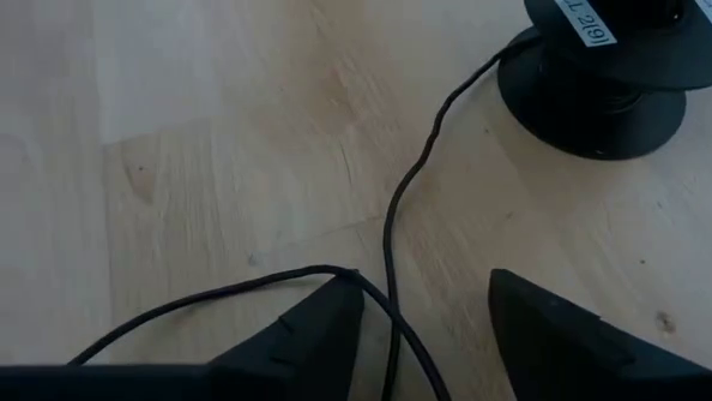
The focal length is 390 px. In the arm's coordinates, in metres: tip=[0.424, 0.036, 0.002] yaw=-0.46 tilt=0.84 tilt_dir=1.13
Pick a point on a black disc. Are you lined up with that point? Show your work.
Black disc: at (595, 133)
Going straight down, the gripper lands at: (423, 288)
Error right in the picture ≈ 0.061 m
Error up in the picture ≈ 0.054 m
Picture right, in the arm's axes = (cos(yaw), sin(yaw)) = (cos(-0.46), sin(-0.46)) = (0.896, -0.444)
Picture up, in the arm's axes = (-sin(yaw), cos(yaw)) = (0.444, 0.896)
Move = error right × picture right + error up × picture up = 0.061 × (0.896, -0.444) + 0.054 × (0.444, 0.896) = (0.079, 0.021) m
Target = tip + move = (0.424, 0.036) + (0.079, 0.021) = (0.503, 0.057) m
Length of the move = √(0.079² + 0.021²) = 0.082 m
Lined up (within 0.02 m)? 0.082 ≥ 0.02, so no
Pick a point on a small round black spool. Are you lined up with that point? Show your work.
Small round black spool: at (595, 96)
Going straight down, the gripper lands at: (423, 288)
Error right in the picture ≈ 0.059 m
Error up in the picture ≈ 0.061 m
Picture right, in the arm's axes = (cos(yaw), sin(yaw)) = (cos(-0.46), sin(-0.46)) = (0.896, -0.444)
Picture up, in the arm's axes = (-sin(yaw), cos(yaw)) = (0.444, 0.896)
Move = error right × picture right + error up × picture up = 0.059 × (0.896, -0.444) + 0.061 × (0.444, 0.896) = (0.080, 0.028) m
Target = tip + move = (0.424, 0.036) + (0.080, 0.028) = (0.504, 0.064) m
Length of the move = √(0.080² + 0.028²) = 0.085 m
Lined up (within 0.02 m)? 0.085 ≥ 0.02, so no
